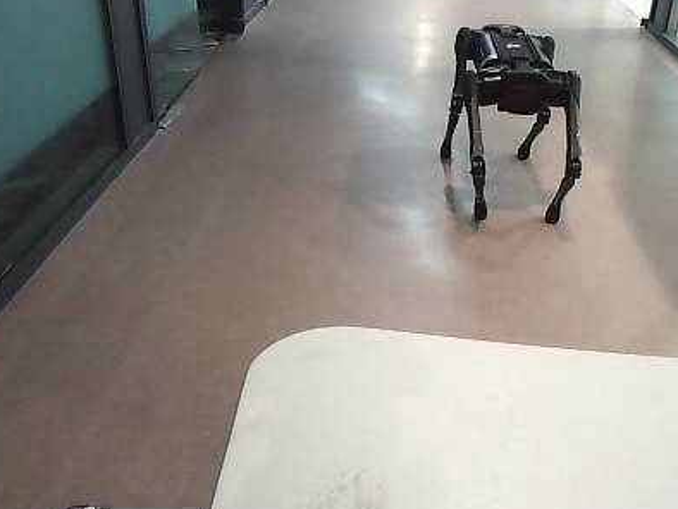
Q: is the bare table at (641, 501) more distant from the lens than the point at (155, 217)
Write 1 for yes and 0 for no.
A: 0
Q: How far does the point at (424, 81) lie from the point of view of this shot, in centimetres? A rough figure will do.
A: approx. 323 cm
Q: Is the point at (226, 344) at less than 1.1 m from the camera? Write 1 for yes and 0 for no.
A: 0
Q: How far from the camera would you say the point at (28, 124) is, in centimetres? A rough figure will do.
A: approx. 191 cm
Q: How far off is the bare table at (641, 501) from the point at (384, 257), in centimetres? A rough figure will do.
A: approx. 165 cm
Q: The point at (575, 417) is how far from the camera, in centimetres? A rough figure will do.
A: approx. 36 cm
